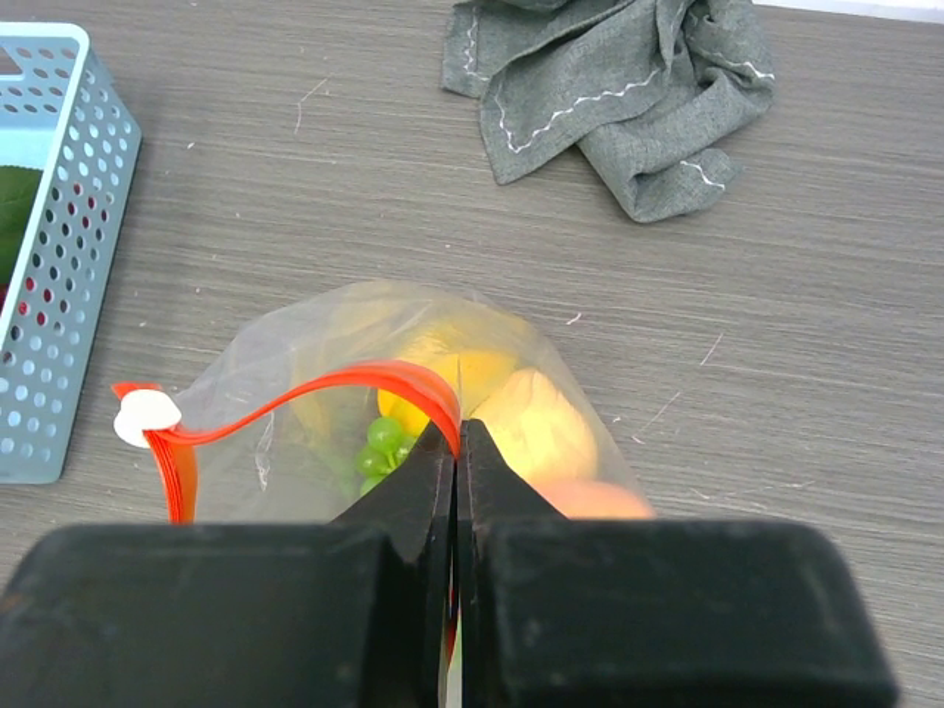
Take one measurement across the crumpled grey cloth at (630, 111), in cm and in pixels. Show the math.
Actual size ≈ 20.8 cm
Opposite edges: (480, 111), (766, 111)
Apparent size = 766 - 480 = 286 px
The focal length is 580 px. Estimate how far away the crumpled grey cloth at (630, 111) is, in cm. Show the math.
Depth = focal length · actual size / apparent size = 580 · 20.8 / 286 = 42.2 cm
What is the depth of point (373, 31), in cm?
47.3
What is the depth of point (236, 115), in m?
0.446
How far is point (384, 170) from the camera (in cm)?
42.9
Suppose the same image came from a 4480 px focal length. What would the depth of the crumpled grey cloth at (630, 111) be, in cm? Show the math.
Depth = focal length · actual size / apparent size = 4480 · 20.8 / 286 = 325.8 cm
